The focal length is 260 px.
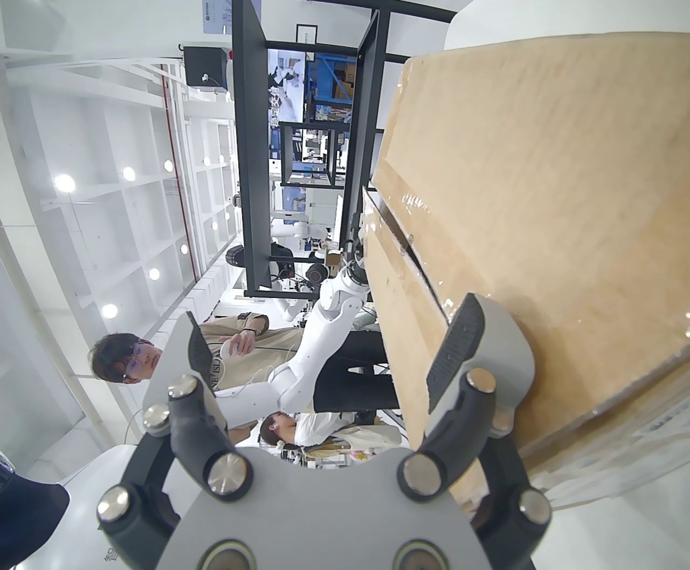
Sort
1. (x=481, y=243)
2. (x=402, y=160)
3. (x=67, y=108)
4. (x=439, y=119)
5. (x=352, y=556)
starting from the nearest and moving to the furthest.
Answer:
(x=352, y=556) → (x=481, y=243) → (x=439, y=119) → (x=402, y=160) → (x=67, y=108)

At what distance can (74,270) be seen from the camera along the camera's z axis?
3304 mm

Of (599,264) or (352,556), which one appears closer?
(352,556)

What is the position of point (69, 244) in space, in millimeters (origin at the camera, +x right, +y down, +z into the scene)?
(-3575, -489, 3215)

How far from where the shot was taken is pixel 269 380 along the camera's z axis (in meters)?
0.683

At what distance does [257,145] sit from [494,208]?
0.834 metres

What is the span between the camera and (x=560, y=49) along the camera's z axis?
0.267ft

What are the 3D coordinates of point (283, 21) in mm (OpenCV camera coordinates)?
(-619, -2823, 2623)

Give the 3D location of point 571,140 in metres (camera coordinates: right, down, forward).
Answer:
(0.075, -0.045, 0.078)

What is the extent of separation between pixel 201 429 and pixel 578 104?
0.149m

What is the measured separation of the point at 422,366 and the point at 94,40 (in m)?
4.589

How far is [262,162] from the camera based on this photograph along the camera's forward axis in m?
0.854

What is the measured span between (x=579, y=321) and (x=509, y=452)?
0.136 feet

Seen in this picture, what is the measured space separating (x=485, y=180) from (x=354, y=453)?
59.10 inches

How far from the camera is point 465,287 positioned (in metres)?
0.122

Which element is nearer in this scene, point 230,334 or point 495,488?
point 495,488

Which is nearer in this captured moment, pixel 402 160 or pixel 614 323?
pixel 614 323

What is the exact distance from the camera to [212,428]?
0.069 metres

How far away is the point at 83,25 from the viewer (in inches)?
95.47

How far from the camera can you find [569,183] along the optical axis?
0.077 metres

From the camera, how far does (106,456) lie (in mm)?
392

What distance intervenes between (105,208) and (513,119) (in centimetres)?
522.7

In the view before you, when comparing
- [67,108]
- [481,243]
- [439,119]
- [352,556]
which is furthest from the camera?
[67,108]
